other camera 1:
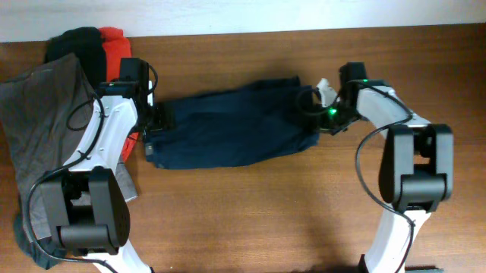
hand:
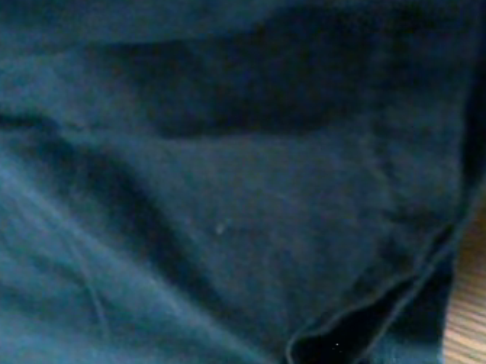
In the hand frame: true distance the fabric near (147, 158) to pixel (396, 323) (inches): 3
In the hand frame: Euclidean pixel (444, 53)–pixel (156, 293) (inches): 4
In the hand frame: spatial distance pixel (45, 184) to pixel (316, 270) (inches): 3
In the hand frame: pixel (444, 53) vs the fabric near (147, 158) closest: pixel (444, 53)
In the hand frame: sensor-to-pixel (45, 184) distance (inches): 5
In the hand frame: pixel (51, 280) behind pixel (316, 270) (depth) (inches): 2
